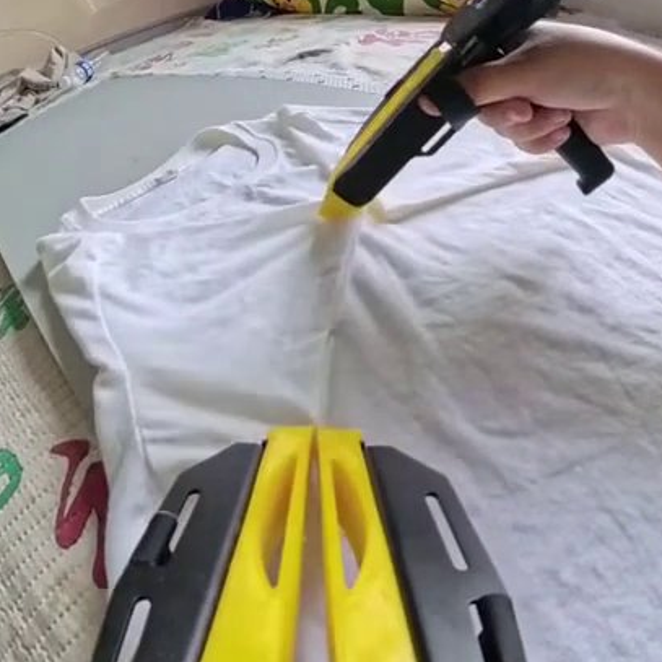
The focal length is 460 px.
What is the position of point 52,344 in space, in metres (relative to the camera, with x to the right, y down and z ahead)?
(-0.259, 0.003, 0.382)

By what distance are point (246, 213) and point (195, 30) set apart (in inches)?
82.22

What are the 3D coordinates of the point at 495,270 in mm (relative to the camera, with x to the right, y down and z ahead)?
(133, -52, 363)

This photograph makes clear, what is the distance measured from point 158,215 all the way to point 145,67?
4.419ft

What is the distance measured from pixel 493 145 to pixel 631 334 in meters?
0.341

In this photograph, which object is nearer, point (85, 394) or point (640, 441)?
point (640, 441)

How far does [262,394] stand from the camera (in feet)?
1.001

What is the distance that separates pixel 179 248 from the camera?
45.9cm

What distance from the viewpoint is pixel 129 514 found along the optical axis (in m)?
0.243

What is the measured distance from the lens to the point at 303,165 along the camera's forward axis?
22.12 inches

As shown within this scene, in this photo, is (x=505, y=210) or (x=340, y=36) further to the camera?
(x=340, y=36)

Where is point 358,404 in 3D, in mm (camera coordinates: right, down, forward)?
(18, 46, 289)

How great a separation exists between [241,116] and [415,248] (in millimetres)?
514

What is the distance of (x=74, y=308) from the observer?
0.409 m

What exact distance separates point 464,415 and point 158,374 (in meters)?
0.223

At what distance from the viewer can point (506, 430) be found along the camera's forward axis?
0.259 meters

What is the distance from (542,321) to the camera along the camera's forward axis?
317mm

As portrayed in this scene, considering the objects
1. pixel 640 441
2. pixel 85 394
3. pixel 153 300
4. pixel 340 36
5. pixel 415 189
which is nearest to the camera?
pixel 640 441

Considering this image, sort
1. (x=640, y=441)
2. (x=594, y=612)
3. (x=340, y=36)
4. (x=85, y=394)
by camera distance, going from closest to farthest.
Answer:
(x=594, y=612) → (x=640, y=441) → (x=85, y=394) → (x=340, y=36)

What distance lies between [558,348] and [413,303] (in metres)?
0.111

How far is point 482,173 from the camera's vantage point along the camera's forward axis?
48.2 centimetres

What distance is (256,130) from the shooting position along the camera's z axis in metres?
0.648

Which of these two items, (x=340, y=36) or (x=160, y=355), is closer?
(x=160, y=355)
